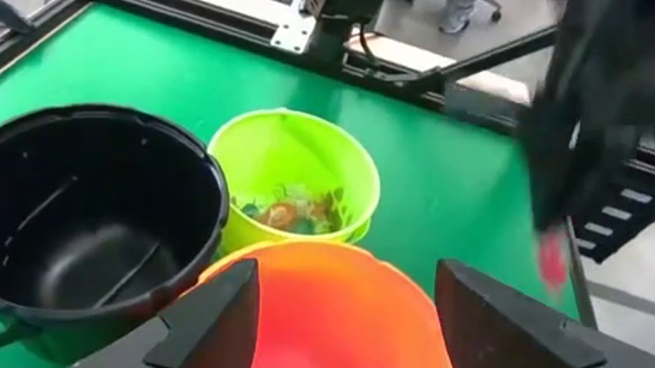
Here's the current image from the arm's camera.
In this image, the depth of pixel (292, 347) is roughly 0.358m.
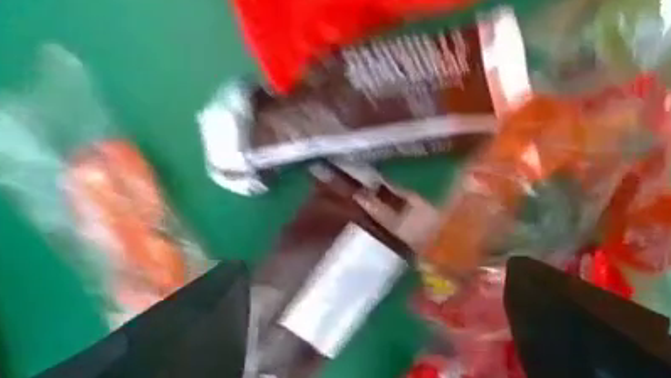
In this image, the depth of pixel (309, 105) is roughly 0.125m.
